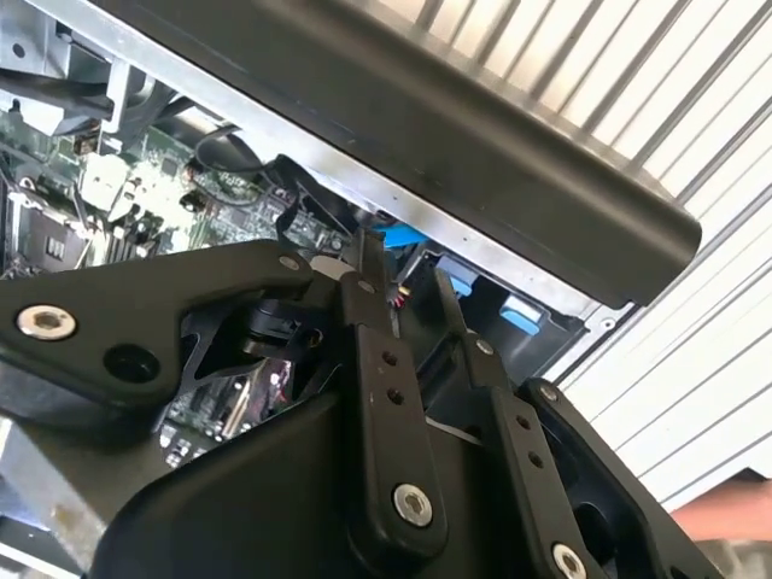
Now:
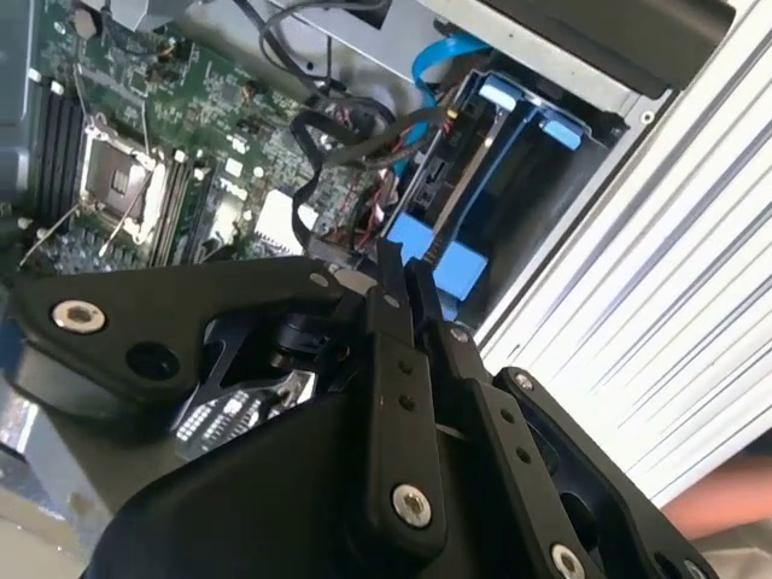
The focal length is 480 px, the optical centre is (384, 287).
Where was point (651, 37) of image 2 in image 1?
[615, 256]
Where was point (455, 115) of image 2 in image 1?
[407, 291]
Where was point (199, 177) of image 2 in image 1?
[142, 255]
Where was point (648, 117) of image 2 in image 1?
[608, 324]
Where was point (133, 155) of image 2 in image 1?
[67, 224]
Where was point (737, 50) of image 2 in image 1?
[704, 150]
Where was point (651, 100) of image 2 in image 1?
[613, 310]
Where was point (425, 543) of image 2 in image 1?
on the gripper
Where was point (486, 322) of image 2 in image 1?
hidden
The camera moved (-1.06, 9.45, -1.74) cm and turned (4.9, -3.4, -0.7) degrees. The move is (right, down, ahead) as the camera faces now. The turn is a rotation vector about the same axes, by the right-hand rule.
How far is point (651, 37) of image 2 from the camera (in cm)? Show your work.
Same point in image 1: (615, 256)
Lens distortion: small
With the camera's turn undone = (615, 256) rotated by (-4.9, 3.4, 0.7) degrees = (651, 300)
Shift in y = 300 - 37 = 263 px
Pixels from centre = 300 - 287 = 13 px
Depth = (focal length * move down - pixels from centre * move ahead) / shift = (480 * 9.45 - 13 * (-1.74)) / 263 = (4536 - (-22.62)) / 263 = 4558.62 / 263 = 17.3 cm
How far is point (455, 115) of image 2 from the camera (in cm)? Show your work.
Same point in image 1: (407, 291)
Lens distortion: small
With the camera's turn undone = (407, 291) rotated by (-4.9, 3.4, 0.7) degrees = (436, 333)
Shift in y = 333 - 115 = 218 px
Pixels from centre = 333 - 287 = 46 px
Depth = (focal length * move down - pixels from centre * move ahead) / shift = (480 * 9.45 - 46 * (-1.74)) / 218 = (4536 - (-80.04)) / 218 = 4616.04 / 218 = 21.2 cm
